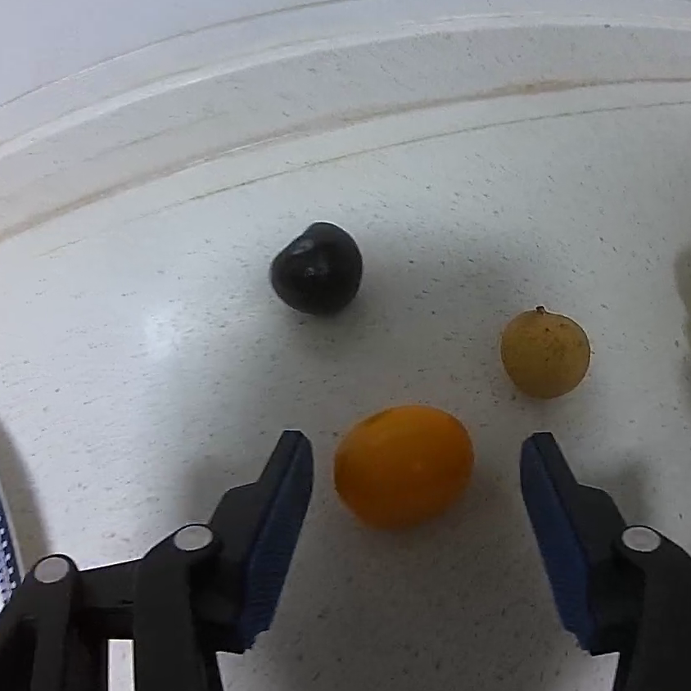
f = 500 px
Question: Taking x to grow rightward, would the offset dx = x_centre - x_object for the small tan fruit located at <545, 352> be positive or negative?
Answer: Negative

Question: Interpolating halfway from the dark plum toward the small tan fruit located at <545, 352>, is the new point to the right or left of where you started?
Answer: Right

